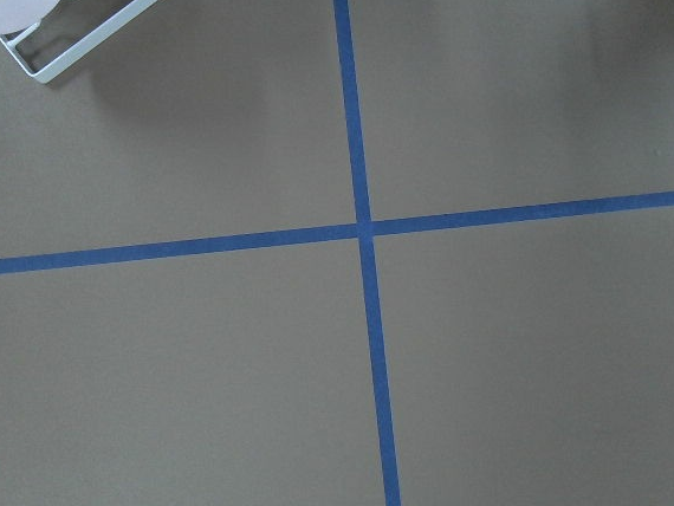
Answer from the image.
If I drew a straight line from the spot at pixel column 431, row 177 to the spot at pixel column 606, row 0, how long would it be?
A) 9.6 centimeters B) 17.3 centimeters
B
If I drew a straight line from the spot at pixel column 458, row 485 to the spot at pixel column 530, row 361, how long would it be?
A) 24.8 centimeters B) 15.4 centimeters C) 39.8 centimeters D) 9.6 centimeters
D
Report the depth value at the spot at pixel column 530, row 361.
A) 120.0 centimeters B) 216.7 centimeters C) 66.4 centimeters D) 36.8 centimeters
D
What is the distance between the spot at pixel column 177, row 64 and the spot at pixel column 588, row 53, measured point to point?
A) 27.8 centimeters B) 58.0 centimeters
A
